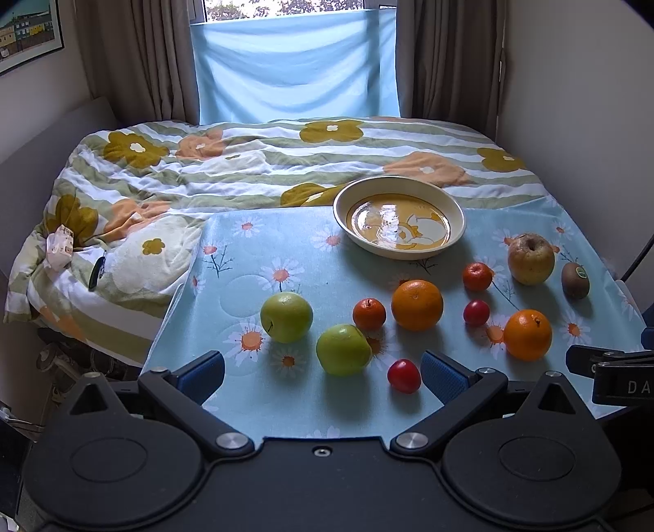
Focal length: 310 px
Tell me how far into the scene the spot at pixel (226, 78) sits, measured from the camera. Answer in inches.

54.0

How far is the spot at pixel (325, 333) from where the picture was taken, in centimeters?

29.1

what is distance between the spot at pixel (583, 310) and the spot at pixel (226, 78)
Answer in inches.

72.3

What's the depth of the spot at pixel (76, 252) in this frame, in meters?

0.773

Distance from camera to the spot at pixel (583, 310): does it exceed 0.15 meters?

yes

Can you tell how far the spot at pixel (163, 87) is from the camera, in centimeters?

121.6

